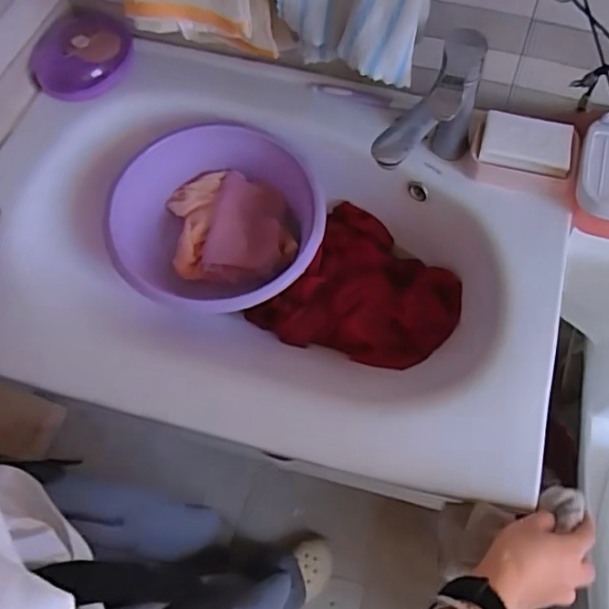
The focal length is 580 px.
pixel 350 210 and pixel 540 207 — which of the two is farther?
pixel 350 210

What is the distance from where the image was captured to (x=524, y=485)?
0.53 meters

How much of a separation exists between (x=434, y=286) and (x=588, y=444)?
19.71 inches

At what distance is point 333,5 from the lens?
518 mm

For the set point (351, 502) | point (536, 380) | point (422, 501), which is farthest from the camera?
point (351, 502)

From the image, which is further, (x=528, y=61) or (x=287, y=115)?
(x=287, y=115)

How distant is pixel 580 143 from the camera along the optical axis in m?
0.63

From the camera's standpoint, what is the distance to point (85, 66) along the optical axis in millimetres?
769

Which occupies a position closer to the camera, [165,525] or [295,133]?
[295,133]

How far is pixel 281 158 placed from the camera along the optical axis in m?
0.74

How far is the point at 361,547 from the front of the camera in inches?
49.65

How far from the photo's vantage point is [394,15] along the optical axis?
0.51 m

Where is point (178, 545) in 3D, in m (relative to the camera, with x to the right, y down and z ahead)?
(-0.158, 0.313, 0.839)

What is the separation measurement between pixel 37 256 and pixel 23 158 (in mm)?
136

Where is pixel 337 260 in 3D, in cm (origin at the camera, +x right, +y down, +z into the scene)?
(4.7, -6.2, 77.3)

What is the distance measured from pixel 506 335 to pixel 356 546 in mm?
799

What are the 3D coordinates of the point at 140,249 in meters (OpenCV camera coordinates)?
(-0.214, -0.079, 0.814)

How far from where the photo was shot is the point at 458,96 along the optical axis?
56.2cm

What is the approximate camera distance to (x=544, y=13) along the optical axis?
55.2 centimetres

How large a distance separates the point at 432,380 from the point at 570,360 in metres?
0.73

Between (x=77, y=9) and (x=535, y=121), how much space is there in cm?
61.9

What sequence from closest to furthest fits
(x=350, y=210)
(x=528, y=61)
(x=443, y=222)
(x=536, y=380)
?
1. (x=536, y=380)
2. (x=528, y=61)
3. (x=443, y=222)
4. (x=350, y=210)

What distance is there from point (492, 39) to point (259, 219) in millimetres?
374
